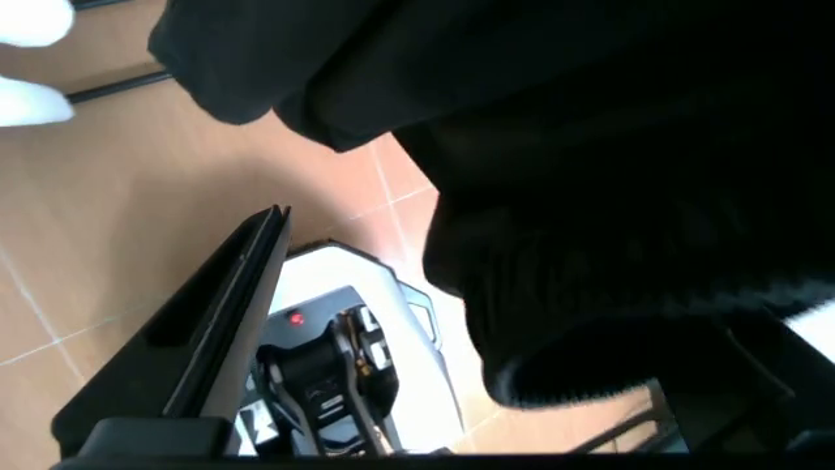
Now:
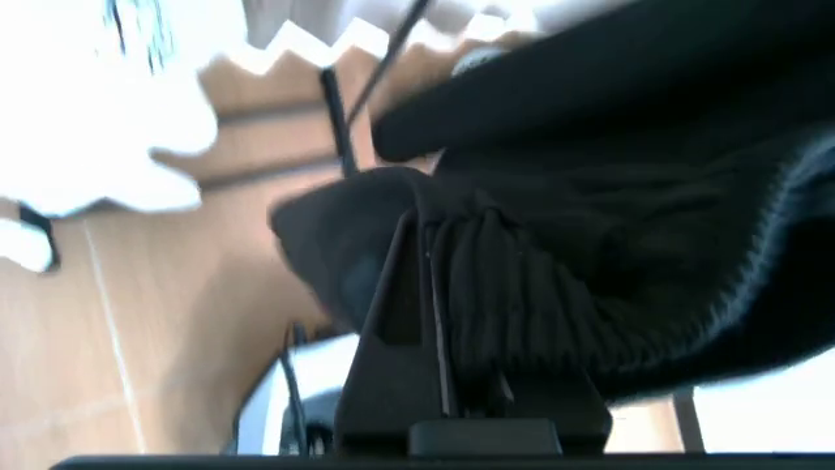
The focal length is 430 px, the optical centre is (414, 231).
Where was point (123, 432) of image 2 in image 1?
[61, 378]
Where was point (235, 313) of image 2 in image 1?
[161, 241]
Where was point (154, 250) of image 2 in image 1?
[42, 177]
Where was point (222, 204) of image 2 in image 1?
[117, 114]
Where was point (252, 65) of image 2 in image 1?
out of view
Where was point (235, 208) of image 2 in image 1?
[135, 117]
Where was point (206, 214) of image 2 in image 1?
[100, 128]
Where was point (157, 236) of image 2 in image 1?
[41, 161]
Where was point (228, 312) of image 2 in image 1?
[153, 240]
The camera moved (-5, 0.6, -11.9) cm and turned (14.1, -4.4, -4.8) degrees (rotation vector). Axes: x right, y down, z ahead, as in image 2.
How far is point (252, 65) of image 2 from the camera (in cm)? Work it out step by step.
Match in image 1: out of view, so can't triangulate
Depth by eye ≈ 115.1 cm
